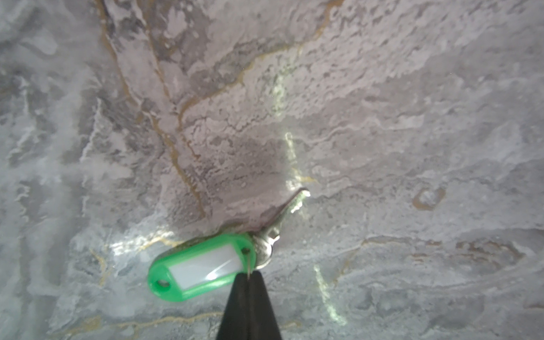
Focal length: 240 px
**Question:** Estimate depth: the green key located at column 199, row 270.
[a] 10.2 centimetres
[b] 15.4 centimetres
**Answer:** a

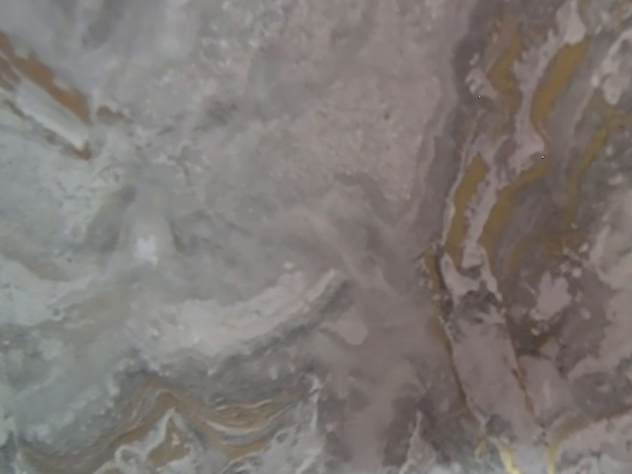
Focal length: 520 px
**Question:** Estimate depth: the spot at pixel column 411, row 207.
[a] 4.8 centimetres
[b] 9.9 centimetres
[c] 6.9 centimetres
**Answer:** b

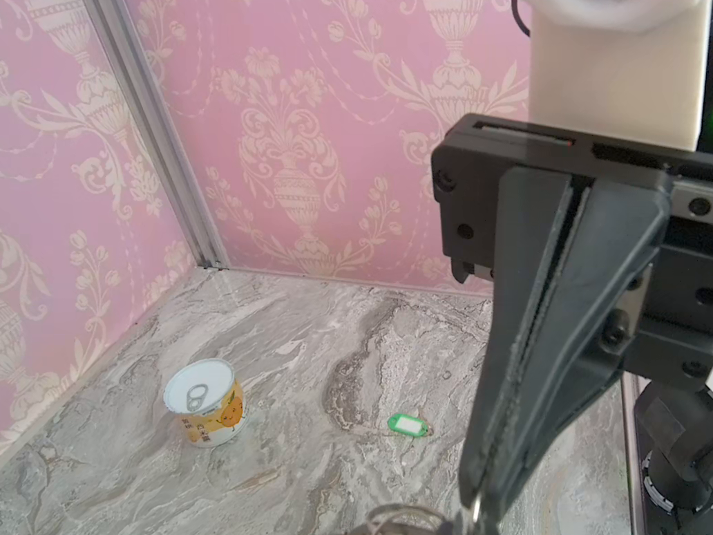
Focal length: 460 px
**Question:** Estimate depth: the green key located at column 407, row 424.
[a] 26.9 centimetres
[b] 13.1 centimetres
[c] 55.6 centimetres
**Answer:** c

